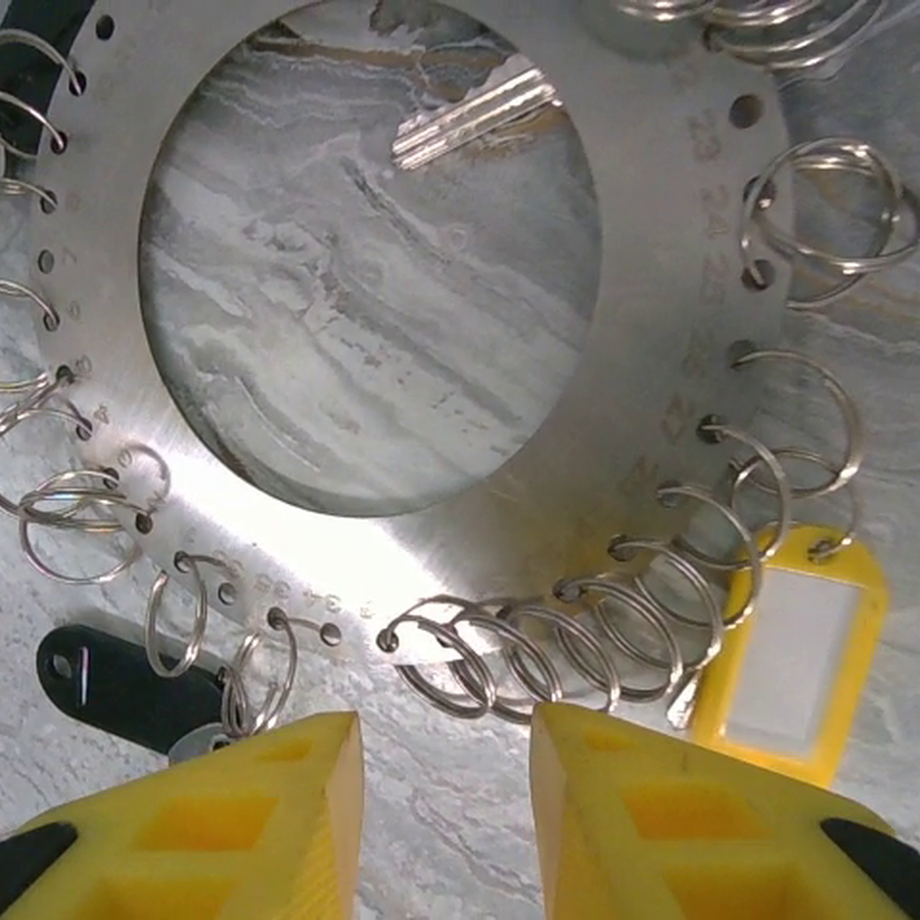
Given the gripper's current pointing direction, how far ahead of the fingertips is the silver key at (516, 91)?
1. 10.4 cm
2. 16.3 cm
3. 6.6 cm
3

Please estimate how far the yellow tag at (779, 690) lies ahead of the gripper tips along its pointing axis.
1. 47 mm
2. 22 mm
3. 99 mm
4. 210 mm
2

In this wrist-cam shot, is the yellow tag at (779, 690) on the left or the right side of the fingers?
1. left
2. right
2

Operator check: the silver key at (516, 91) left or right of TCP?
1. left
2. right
2

